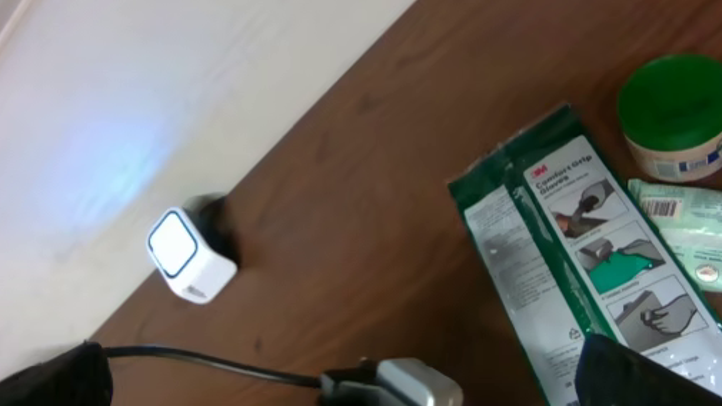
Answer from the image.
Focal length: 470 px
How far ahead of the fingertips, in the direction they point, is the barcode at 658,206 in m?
About 0.250 meters.

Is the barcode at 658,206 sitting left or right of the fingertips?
Right.

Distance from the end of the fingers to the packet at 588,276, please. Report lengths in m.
About 0.339 meters.

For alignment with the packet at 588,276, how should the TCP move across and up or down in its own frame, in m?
Right by 0.200 meters; down by 0.129 meters.

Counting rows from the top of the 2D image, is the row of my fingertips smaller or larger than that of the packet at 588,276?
Larger.

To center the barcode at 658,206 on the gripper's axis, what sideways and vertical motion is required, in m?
Right by 0.246 meters; down by 0.073 meters.

